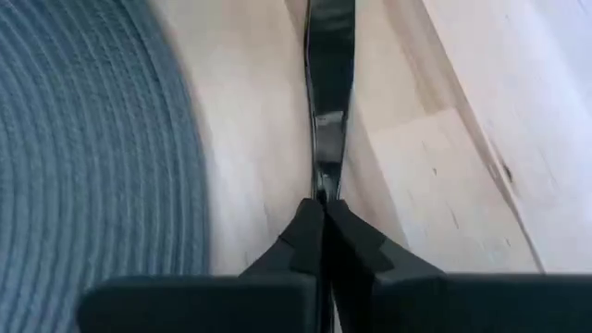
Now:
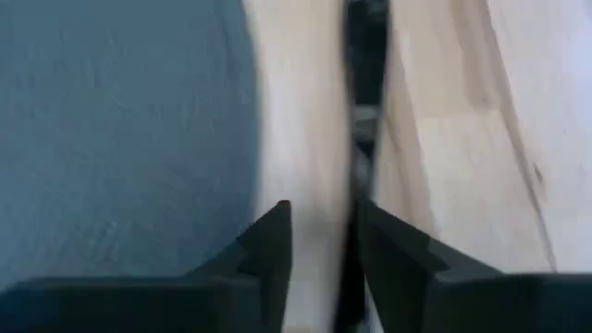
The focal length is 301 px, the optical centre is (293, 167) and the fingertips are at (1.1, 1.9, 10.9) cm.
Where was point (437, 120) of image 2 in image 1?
[390, 130]
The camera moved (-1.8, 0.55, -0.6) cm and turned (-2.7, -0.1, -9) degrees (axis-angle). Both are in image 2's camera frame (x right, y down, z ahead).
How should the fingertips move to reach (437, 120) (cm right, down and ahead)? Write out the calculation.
Same point in image 1: (390, 130)
Lens distortion: small
With the camera's turn undone = (390, 130) rotated by (2.7, 0.1, 9) degrees = (397, 131)
Shift in x = 397 - 437 = -40 px
Pixels from centre = 397 - 293 = 104 px
Depth = (focal length · move right - pixels from centre · move ahead) / shift = (301 · (-1.8) - 104 · (-0.6)) / (-40) = (-541.8 - (-62.4)) / (-40) = -479.4 / (-40) = 12.0 cm
Right of the camera = (x - centre x) · depth / focal length = (437 - 293) · 12.0 / 301 = 5.7 cm
Down from the camera = (y - centre y) · depth / focal length = (120 - 167) · 12.0 / 301 = -1.9 cm
Offset = (right, down, depth) - fingertips = (5.7, -1.9, 12.0) - (1.1, 1.9, 10.9) = (4.6, -3.8, 1.1) cm
Between the fingers? no
